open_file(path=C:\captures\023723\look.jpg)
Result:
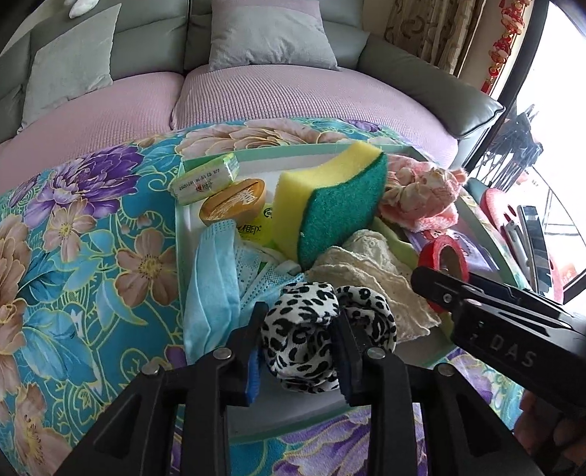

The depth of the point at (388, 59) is 732 mm.
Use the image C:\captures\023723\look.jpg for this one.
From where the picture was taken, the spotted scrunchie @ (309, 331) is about 95 mm away.
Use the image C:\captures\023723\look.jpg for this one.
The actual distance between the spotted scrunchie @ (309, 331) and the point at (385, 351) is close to 34 mm.
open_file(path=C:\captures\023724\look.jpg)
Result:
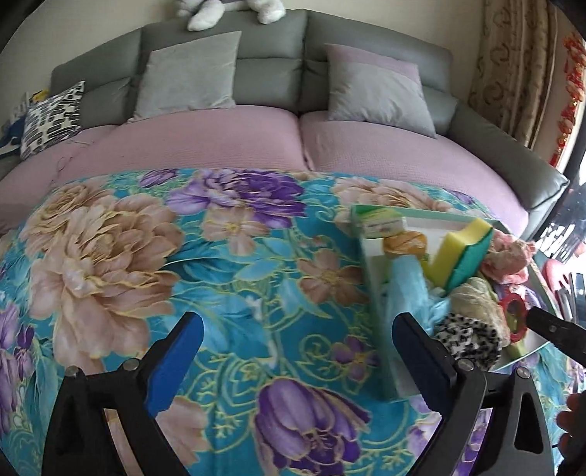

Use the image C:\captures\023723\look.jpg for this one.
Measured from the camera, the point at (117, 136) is 295 mm away.
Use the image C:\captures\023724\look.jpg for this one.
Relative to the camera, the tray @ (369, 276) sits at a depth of 220 mm.
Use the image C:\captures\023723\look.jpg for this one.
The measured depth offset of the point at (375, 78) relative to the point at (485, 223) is 478 mm.
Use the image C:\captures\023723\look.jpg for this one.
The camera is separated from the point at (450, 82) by 578 mm.
